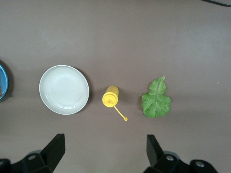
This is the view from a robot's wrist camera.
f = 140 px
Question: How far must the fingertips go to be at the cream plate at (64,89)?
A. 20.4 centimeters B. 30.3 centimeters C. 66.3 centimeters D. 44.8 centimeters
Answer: D. 44.8 centimeters

